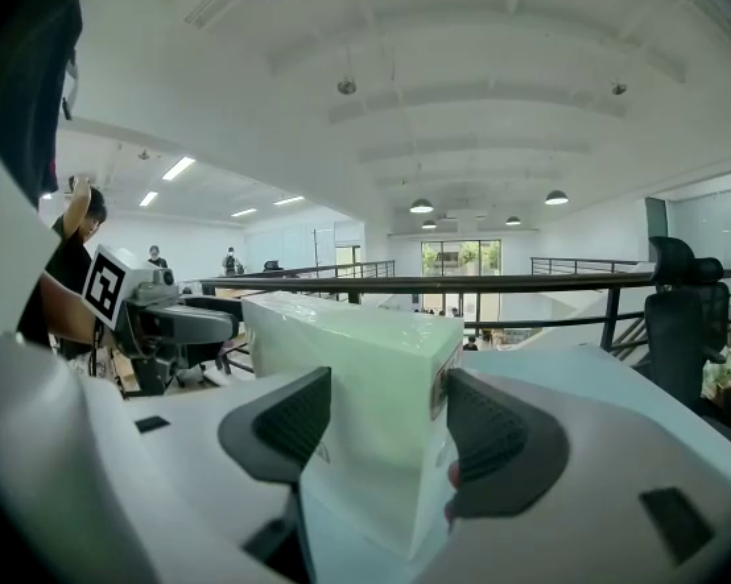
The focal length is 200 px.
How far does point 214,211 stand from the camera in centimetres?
538.8

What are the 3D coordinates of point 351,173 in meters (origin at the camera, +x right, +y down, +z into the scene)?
(-0.361, -2.703, 4.084)

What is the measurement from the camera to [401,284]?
95.5 cm

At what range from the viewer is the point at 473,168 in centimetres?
410.9

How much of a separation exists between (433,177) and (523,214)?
361.9cm

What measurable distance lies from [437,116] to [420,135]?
0.608 metres

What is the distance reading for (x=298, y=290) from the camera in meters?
1.188

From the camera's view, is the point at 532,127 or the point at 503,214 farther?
the point at 503,214

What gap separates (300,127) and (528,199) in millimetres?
6987

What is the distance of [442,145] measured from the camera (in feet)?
11.317

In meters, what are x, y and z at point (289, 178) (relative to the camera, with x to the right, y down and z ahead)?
(-1.236, -1.764, 2.777)

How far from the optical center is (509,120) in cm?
233.0

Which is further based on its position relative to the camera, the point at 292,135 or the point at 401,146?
the point at 401,146

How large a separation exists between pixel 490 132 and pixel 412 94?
192.7 cm

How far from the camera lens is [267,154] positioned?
89.90 inches

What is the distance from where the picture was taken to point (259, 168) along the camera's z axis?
2.264m

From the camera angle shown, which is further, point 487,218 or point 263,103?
point 487,218

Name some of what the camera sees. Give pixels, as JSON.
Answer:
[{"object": "end label", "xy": [437, 384]}]
